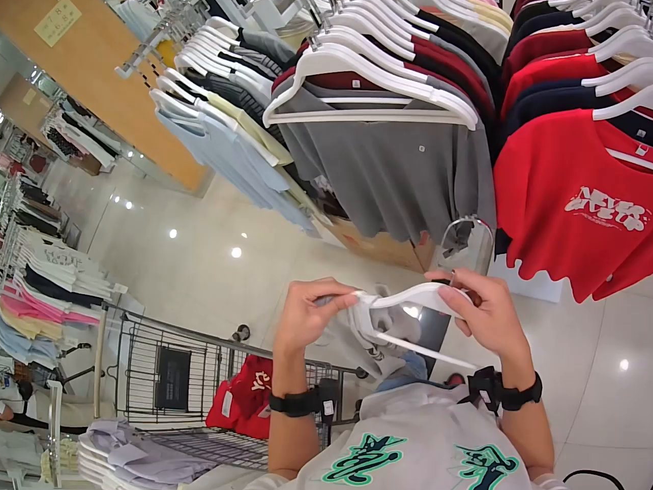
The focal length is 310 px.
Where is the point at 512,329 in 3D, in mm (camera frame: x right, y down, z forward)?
(219, 105, 314)

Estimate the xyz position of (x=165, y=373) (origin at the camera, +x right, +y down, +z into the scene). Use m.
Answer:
(-0.629, 0.506, 1.030)

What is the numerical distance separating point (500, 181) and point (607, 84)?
258 mm

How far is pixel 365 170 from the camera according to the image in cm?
67.6

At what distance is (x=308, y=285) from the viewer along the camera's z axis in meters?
0.411

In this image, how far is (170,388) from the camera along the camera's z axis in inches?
40.27

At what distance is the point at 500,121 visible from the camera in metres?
0.446

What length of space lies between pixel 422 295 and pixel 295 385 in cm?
21.7

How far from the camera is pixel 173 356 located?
107.8cm

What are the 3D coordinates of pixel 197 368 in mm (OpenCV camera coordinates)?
(-540, 516, 1151)

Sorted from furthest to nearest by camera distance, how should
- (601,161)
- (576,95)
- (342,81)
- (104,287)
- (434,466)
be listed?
(104,287), (342,81), (601,161), (576,95), (434,466)

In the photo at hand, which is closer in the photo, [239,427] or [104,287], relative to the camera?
[239,427]

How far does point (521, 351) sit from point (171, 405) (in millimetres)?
1198

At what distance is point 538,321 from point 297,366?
126.6 cm

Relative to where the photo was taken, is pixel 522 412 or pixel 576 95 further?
pixel 522 412

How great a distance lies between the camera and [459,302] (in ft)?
1.088

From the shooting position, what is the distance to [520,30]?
1.258ft

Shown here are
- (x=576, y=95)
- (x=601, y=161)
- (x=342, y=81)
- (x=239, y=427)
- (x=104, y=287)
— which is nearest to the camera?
(x=576, y=95)

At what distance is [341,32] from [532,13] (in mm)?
384

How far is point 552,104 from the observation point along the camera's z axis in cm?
29.7

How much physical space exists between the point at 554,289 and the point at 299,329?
1.257m

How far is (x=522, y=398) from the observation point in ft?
1.023
